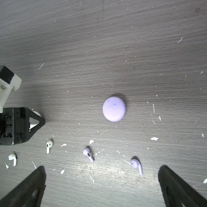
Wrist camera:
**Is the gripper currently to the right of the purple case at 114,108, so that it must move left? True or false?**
False.

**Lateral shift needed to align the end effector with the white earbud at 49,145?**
5 inches left.

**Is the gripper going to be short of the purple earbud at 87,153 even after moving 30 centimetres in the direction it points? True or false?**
False.

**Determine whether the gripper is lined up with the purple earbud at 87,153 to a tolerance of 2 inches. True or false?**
False.

